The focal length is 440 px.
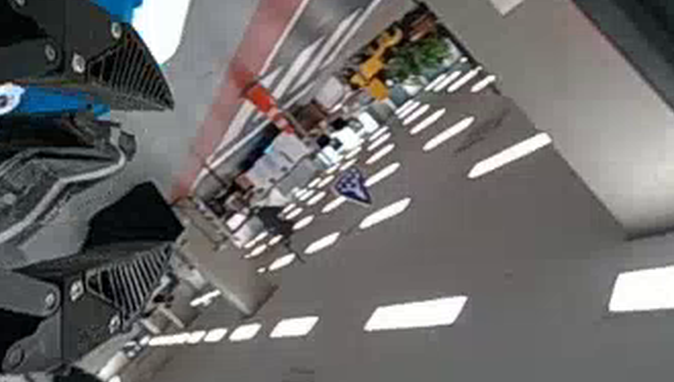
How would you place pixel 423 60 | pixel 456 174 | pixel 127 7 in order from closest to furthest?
pixel 127 7, pixel 456 174, pixel 423 60

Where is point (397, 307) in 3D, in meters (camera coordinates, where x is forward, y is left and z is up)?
(4.121, -0.547, -1.066)

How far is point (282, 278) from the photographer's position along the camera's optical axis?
24.298 ft

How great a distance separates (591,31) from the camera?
2057 mm

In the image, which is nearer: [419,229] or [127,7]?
[127,7]

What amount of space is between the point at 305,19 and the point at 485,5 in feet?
8.167

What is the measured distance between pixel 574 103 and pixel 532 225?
59.58 inches

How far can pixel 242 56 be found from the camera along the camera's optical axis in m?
3.901

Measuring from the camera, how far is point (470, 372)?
9.042ft

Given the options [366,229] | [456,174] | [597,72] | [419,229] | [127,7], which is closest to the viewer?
[127,7]

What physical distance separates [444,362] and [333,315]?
81.60 inches

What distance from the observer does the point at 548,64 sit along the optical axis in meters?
2.260

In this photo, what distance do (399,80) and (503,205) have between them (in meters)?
7.210

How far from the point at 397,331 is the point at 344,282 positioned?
1.777m

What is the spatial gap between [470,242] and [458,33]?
2211 mm

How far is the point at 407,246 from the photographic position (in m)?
5.057

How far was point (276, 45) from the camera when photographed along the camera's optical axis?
4480 mm

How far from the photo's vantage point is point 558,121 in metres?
2.417

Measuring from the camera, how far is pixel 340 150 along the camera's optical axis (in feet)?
33.250

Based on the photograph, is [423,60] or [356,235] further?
[423,60]

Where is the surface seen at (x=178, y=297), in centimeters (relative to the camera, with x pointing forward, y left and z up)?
(853.6, 309.1, -207.4)

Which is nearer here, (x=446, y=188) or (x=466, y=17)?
(x=466, y=17)

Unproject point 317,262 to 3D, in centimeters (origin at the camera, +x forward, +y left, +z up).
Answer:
(683.9, 30.5, -109.6)
